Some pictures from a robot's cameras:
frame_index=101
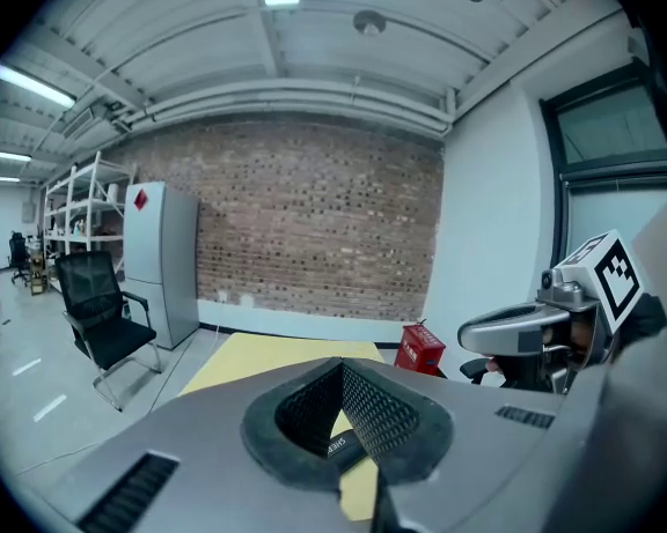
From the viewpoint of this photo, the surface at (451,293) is 1.47 m away.
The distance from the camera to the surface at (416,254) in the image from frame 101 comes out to 1.80 m.
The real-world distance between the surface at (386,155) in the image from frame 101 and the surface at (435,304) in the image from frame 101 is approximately 1.67 m.
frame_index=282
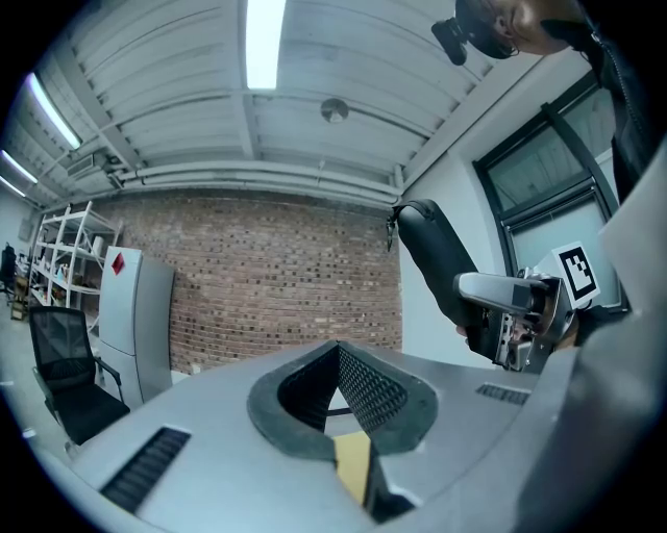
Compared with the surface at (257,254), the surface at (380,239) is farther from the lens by 0.41 m.
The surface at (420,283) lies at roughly 1.57 m from the camera.
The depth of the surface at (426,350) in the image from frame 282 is 1.34 m.
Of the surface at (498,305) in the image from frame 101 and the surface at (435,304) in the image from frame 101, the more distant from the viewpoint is the surface at (435,304) in the image from frame 101.
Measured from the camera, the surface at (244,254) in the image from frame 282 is 1.51 m away.
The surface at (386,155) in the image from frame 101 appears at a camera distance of 1.63 m.
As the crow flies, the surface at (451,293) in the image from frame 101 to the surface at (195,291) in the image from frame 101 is 2.67 m.
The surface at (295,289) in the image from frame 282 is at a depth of 1.57 m.
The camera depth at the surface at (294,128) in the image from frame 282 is 1.26 m.
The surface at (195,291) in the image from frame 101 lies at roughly 1.66 m from the camera.
